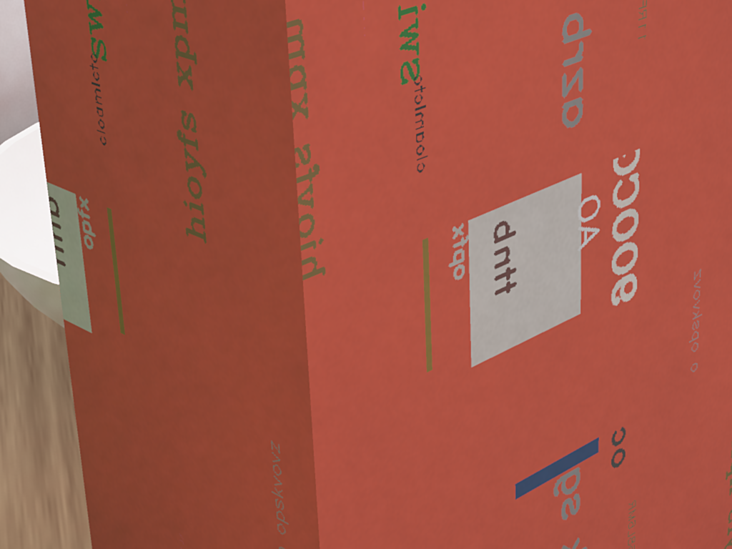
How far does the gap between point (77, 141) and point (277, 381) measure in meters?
0.046

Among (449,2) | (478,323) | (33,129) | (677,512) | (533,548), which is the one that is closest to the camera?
(449,2)

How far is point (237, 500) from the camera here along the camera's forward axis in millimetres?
245

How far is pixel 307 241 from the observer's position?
0.712ft

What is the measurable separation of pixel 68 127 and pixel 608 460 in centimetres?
9.7

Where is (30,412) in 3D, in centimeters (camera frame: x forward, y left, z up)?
(44.9, 8.4, -3.5)

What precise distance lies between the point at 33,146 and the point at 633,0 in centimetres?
28.6

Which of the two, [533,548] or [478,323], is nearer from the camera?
[478,323]

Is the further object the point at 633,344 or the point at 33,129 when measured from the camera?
the point at 33,129

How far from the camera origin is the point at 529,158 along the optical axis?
0.793ft

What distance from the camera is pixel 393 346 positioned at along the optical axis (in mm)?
233

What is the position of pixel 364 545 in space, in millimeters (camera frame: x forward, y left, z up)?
(240, 0, -36)

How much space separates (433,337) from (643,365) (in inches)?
1.96

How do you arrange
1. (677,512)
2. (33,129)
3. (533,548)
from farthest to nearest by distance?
(33,129)
(677,512)
(533,548)

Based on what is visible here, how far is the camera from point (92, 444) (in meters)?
0.271

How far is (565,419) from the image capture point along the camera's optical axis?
0.264m

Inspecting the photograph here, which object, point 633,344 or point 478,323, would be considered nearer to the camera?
point 478,323

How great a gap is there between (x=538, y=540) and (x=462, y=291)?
0.160 ft

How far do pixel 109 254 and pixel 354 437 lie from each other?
0.045 meters

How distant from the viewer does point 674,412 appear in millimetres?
284

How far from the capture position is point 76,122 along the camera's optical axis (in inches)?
9.66

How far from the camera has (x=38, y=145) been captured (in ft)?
1.654

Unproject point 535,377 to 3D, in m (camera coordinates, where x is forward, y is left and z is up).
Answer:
(0.256, -0.024, -0.015)
